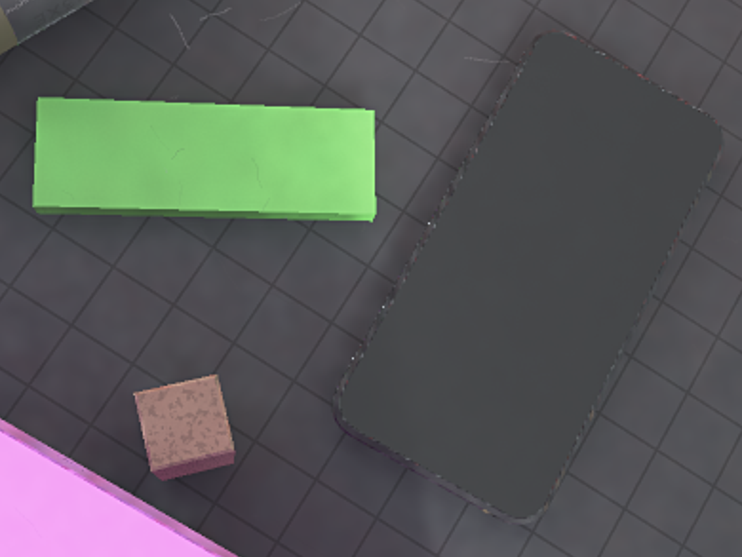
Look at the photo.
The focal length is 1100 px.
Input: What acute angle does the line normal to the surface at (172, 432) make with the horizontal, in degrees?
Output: 90
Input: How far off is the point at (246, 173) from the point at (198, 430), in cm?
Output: 10
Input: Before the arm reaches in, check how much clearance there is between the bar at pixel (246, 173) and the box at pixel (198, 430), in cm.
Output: 6
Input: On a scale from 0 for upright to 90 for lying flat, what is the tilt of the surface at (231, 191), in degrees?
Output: 90
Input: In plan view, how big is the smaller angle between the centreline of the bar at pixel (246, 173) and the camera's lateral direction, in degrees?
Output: 1
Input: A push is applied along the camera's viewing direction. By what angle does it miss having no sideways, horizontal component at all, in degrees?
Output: 15
